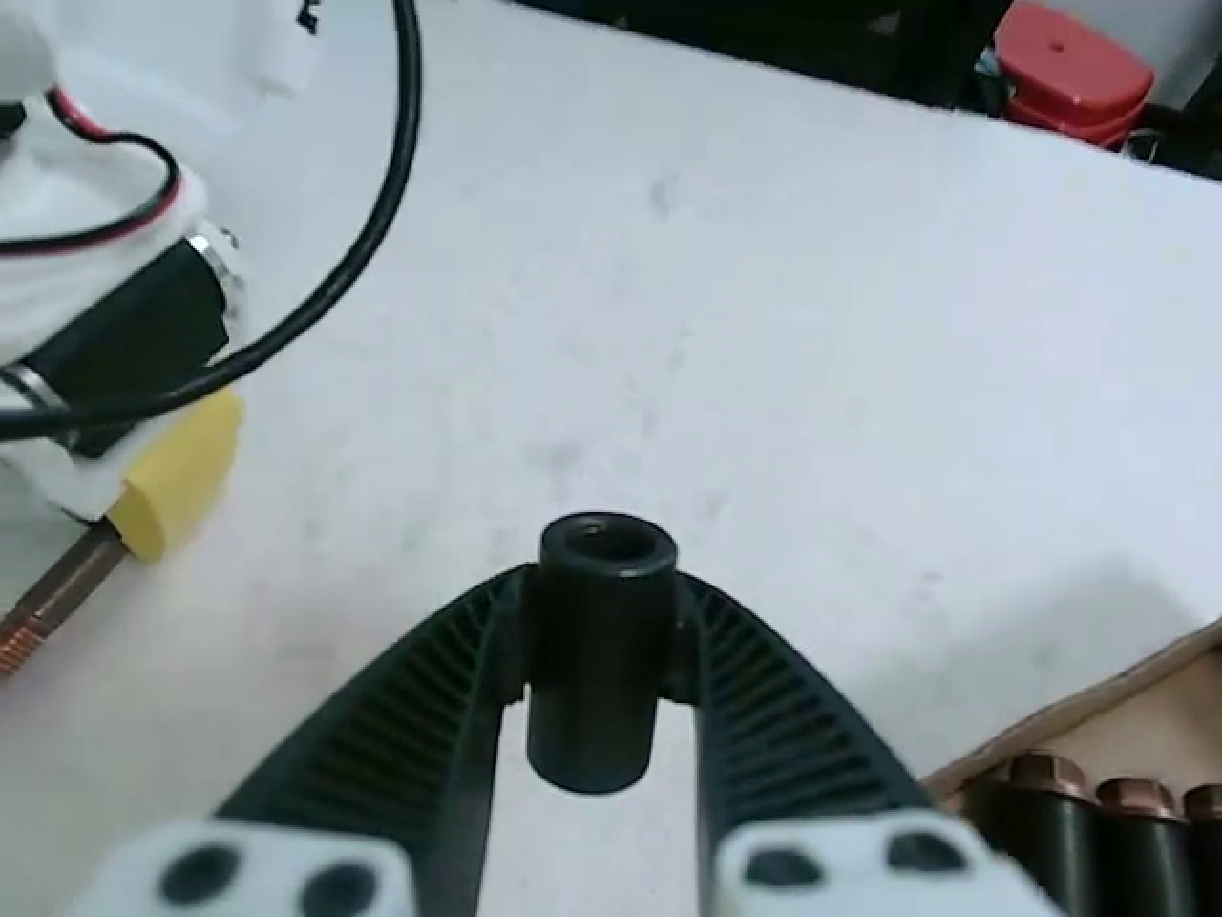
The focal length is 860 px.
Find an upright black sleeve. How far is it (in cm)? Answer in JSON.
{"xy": [606, 660], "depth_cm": 12.0}
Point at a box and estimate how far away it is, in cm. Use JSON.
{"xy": [1081, 734], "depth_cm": 22.0}
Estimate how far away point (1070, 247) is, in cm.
34.4
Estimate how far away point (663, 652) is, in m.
0.123
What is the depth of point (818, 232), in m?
0.321
